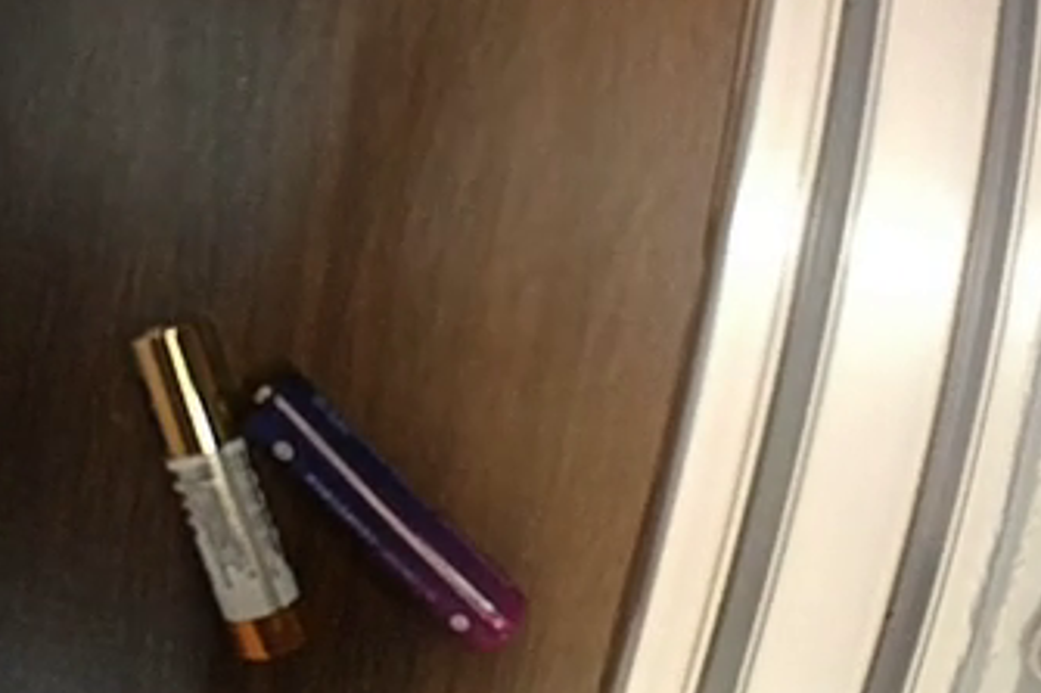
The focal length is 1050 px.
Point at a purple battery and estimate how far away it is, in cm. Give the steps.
Position in the image: (296, 430)
Edges: (256, 392), (507, 638)
Span in pixels = √((507 − 256)² + (638 − 392)²) = 351 px
Physical span ≈ 4.4 cm
Distance from the camera = focal length × physical span / span in pixels = 1050 × 4.4 / 351 = 13.2 cm
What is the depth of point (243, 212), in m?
0.130
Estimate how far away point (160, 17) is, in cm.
12.9
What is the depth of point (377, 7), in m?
0.133
